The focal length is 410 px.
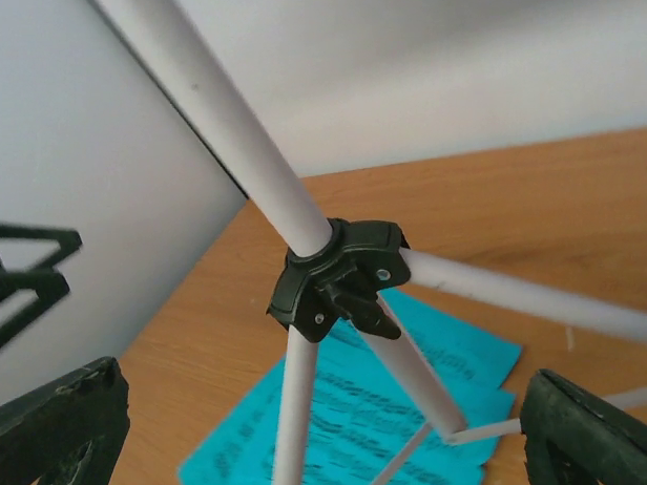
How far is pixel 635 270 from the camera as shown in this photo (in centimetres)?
33.5

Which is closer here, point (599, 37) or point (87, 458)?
point (87, 458)

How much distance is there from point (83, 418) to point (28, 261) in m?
0.708

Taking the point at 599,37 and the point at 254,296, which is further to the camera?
the point at 254,296

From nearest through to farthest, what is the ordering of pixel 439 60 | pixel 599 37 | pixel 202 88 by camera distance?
pixel 202 88, pixel 599 37, pixel 439 60

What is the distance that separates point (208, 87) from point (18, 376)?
0.716m

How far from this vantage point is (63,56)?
677mm

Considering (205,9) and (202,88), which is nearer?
(202,88)

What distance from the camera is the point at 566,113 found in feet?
1.570

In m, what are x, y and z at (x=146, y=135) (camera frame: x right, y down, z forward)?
(-0.339, -0.204, 0.780)

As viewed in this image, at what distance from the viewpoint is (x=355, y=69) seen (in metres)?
0.572

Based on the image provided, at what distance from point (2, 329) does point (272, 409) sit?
266mm

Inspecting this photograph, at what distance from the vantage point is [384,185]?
0.625m

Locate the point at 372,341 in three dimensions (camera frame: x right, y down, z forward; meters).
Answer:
(0.024, 0.049, 0.204)

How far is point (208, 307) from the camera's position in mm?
635

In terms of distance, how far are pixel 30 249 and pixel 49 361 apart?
0.186 meters

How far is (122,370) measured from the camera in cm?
8.8

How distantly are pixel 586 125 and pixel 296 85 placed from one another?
0.404 metres

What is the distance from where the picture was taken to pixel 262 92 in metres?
0.695

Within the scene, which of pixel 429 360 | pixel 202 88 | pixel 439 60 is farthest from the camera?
pixel 439 60

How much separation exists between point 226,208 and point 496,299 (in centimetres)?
79.9

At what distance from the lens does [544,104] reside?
483 millimetres

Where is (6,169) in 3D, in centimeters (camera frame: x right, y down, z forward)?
(-48.8, -11.3, 62.3)
